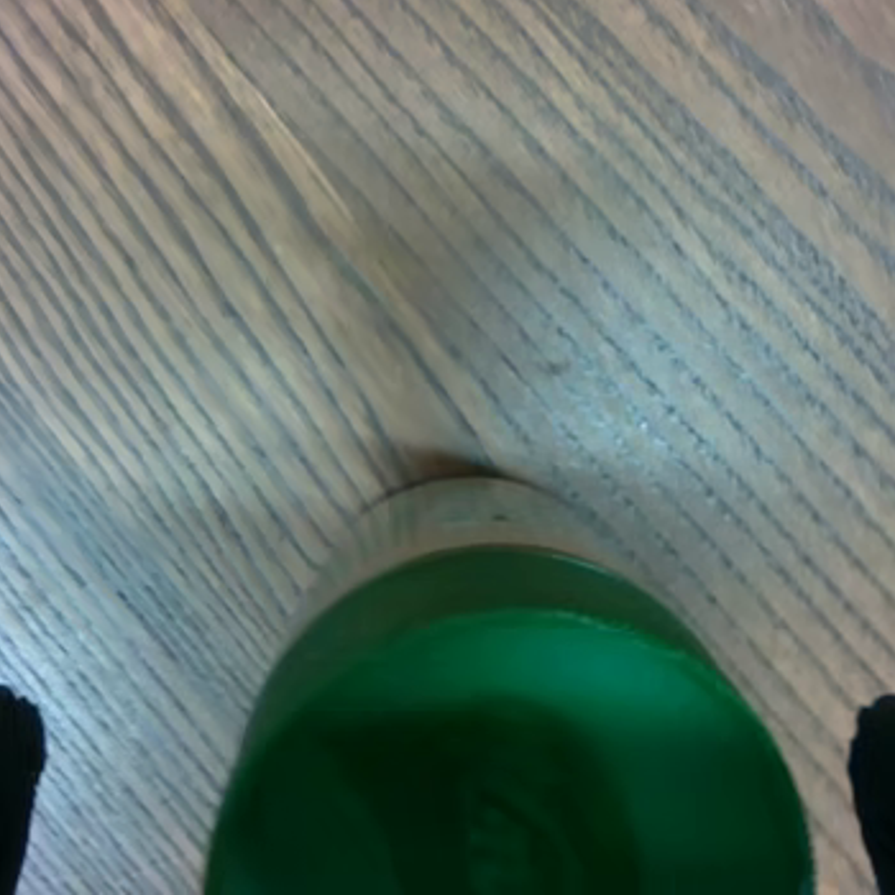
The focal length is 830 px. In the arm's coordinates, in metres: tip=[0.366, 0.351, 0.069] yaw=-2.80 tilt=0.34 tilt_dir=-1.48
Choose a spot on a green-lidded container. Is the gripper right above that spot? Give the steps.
Green-lidded container: pixel (507, 742)
Going straight down, the gripper lands at: (461, 735)
Error right in the picture: about 0.003 m
Error up in the picture: about 0.008 m
Picture right, in the arm's axes = (cos(yaw), sin(yaw)) = (cos(-2.80), sin(-2.80)) = (-0.942, -0.335)
Picture up, in the arm's axes = (-sin(yaw), cos(yaw)) = (0.335, -0.942)
Move = error right * picture right + error up * picture up = 0.003 * (-0.942, -0.335) + 0.008 * (0.335, -0.942) = (0.000, -0.009) m
New position = tip + move = (0.366, 0.351) + (0.000, -0.009) = (0.366, 0.342) m
Distance to move = sqrt(0.000^2 + (-0.009)^2) = 0.009 m
Lined up (within 0.02 m)? 0.009 < 0.02, so yes
